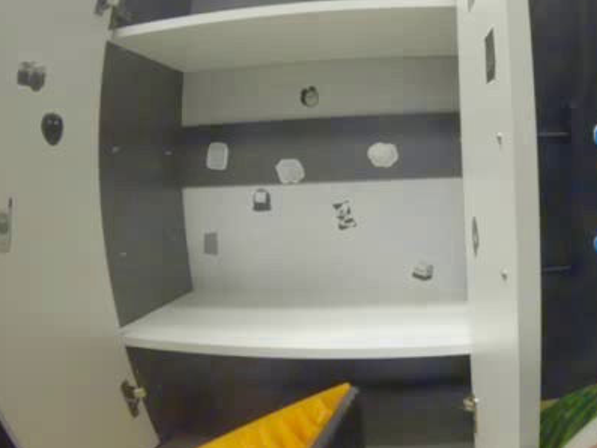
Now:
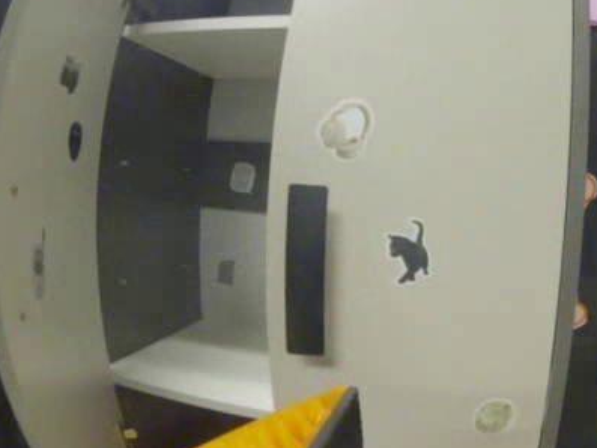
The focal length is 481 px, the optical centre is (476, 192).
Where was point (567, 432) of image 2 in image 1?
[547, 374]
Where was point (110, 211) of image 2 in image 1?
[109, 190]
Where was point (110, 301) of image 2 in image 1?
[116, 272]
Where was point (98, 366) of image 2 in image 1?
[109, 330]
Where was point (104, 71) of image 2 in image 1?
[92, 72]
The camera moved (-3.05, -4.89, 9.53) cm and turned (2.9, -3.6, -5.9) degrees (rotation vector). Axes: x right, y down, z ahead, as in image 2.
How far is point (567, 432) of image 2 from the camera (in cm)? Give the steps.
In image 1: (547, 374)
Lens distortion: too large to triangulate
Depth ≈ 83.3 cm
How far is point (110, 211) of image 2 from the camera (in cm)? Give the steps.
In image 1: (109, 190)
Lens distortion: too large to triangulate
Depth ≈ 43.6 cm
